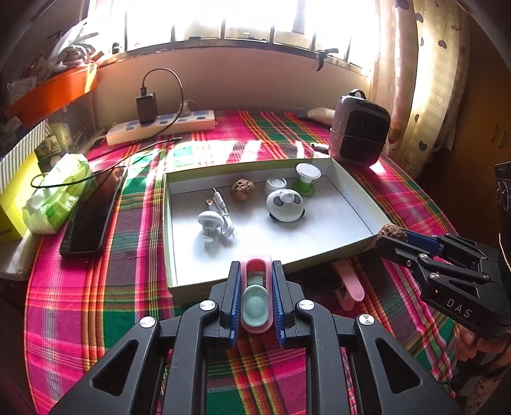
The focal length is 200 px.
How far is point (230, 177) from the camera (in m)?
0.246
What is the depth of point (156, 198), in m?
0.229
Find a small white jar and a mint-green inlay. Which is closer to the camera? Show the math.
Small white jar: at (276, 185), depth ≈ 23.9 cm
Mint-green inlay: at (255, 300), depth ≈ 9.7 cm
Comparison: 9.7 < 23.9
Closer: mint-green inlay
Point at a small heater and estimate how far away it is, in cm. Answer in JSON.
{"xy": [359, 127], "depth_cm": 28.2}
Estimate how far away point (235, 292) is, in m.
0.089
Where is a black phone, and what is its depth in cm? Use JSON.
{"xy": [92, 214], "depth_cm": 18.9}
